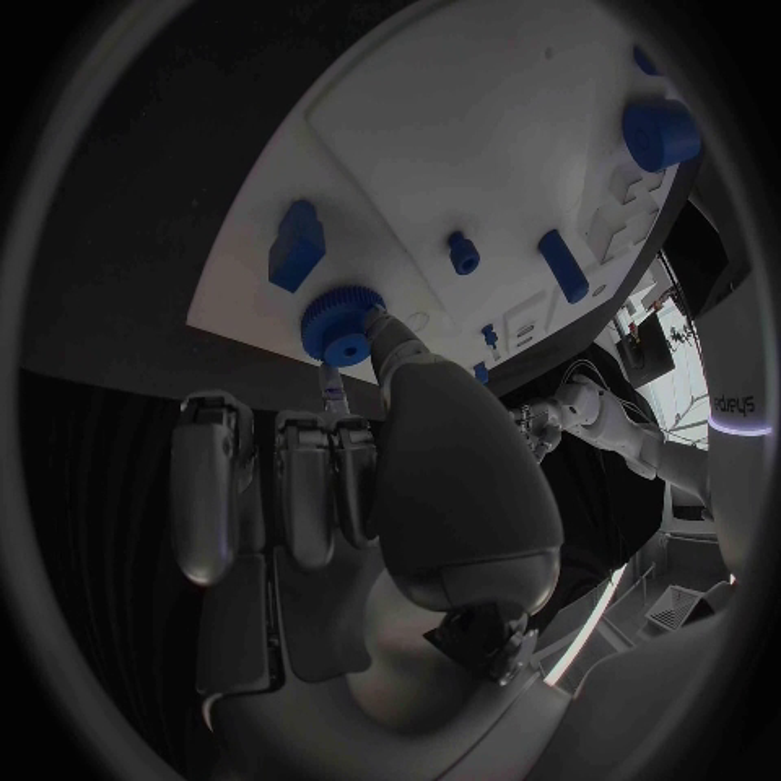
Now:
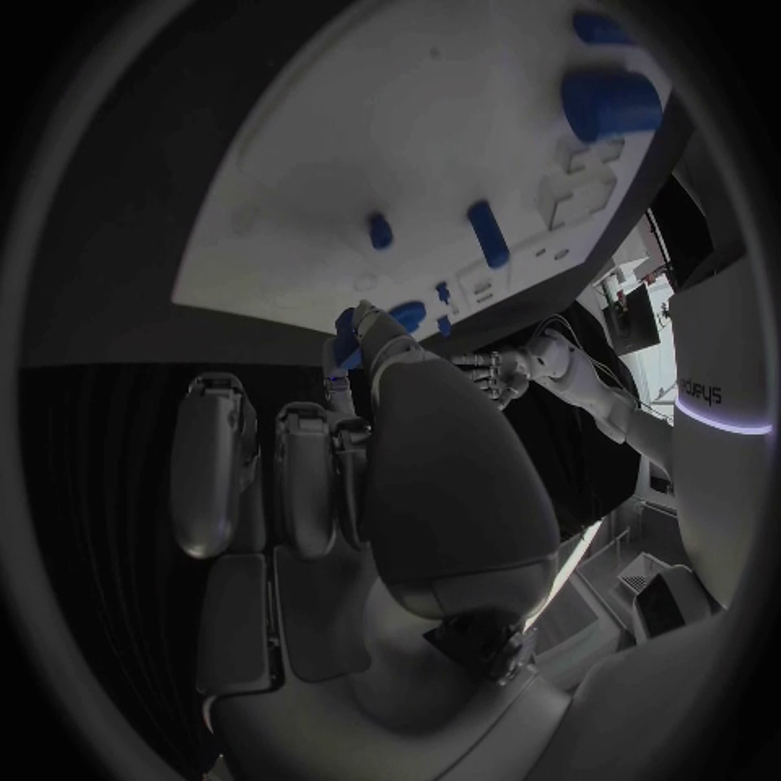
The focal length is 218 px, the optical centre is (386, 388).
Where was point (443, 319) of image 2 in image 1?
[479, 366]
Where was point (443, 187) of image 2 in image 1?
[524, 212]
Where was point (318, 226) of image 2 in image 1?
[380, 244]
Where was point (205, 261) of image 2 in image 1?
[235, 271]
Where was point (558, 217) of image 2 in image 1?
[610, 249]
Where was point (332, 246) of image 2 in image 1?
[391, 272]
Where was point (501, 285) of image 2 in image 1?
[542, 326]
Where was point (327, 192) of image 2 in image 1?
[411, 193]
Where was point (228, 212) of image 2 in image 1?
[274, 205]
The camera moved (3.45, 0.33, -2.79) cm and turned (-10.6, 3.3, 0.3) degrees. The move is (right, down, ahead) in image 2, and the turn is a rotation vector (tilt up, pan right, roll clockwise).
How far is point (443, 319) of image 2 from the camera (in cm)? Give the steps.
In image 1: (479, 366)
Lens distortion: too large to triangulate
Depth by eye ≈ 34.3 cm
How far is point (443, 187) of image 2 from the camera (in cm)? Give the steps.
In image 1: (524, 212)
Lens distortion: too large to triangulate
Depth by eye ≈ 10.3 cm
